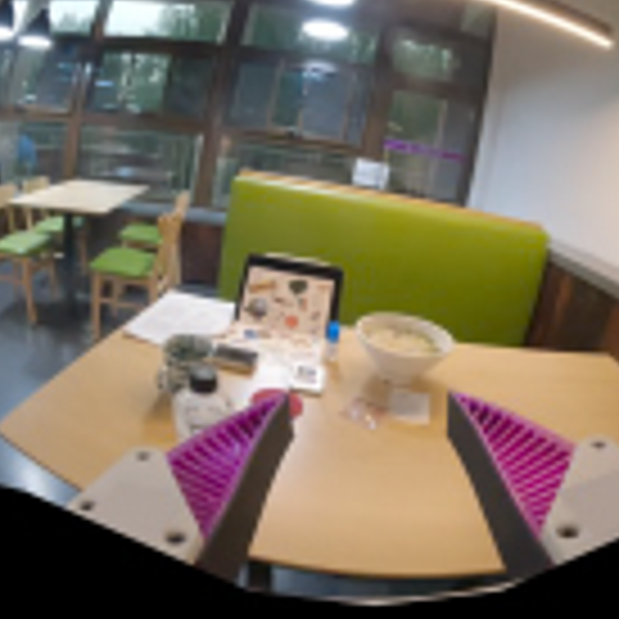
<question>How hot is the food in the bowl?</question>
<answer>Can't tell from a photo.</answer>
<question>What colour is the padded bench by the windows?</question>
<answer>The padded bench is green.</answer>
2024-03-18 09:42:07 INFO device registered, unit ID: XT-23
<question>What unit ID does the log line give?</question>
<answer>The log line gives the unit ID XT-23.</answer>
<question>From where the camera stands, is the white sheet near <178, 318> or the small dark cup near <196, 372> closer?</question>
<answer>the small dark cup</answer>
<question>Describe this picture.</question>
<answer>Two gripper fingers with ribbed insides reach over a wooden table holding a bowl, a patterned cup-like container, a dark-capped bottle, papers and an upright dark-framed panel, in a room with large windows, a bench and chairs.</answer>
